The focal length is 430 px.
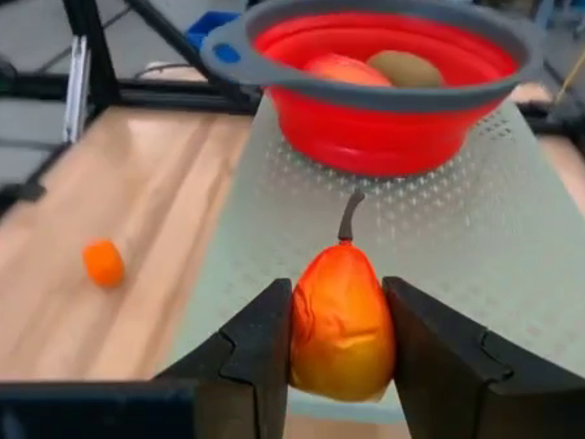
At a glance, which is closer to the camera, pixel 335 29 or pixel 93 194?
pixel 335 29

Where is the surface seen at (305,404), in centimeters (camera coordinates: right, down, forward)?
(0.5, 7.5, 17.0)

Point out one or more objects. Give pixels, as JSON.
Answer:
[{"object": "dark stem", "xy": [347, 220]}]

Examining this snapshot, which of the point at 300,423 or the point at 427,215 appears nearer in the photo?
the point at 427,215

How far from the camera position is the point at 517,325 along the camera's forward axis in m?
0.201

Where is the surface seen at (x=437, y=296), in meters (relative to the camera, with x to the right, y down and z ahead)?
(0.074, 0.039, 0.213)

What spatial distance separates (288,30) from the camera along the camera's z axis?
1.079 ft

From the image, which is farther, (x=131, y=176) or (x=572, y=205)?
(x=131, y=176)

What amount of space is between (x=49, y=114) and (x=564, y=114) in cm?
251.7

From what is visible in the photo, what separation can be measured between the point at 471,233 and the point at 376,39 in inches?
7.72

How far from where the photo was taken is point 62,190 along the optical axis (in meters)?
0.518

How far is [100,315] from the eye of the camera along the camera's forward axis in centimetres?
38.2

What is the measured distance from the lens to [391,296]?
94 mm

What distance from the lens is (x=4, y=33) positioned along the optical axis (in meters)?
3.167

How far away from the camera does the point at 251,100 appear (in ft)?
2.164

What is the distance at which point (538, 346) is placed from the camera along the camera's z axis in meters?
0.192

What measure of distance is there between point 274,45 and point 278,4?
0.032 metres

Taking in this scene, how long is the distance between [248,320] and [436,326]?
3.4 cm
